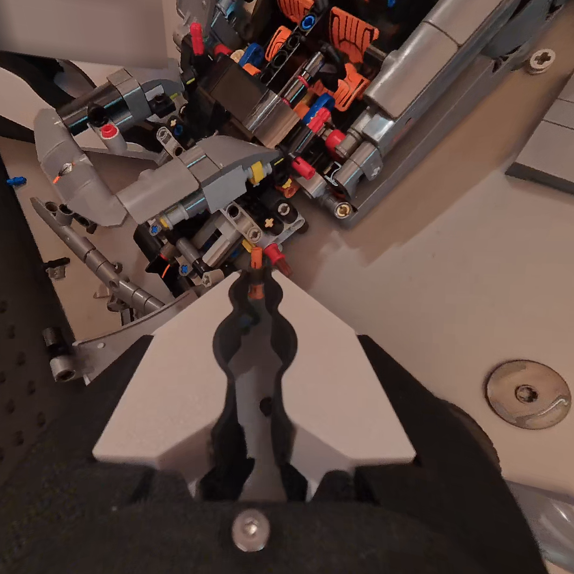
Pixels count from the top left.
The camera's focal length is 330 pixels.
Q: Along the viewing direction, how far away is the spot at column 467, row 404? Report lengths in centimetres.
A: 13
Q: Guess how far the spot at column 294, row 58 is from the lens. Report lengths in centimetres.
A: 14
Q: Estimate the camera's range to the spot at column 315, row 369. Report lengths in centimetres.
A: 8
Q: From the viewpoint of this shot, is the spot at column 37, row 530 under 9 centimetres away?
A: yes
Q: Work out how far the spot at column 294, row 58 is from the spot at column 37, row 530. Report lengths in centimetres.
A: 16
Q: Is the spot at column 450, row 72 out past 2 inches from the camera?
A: yes
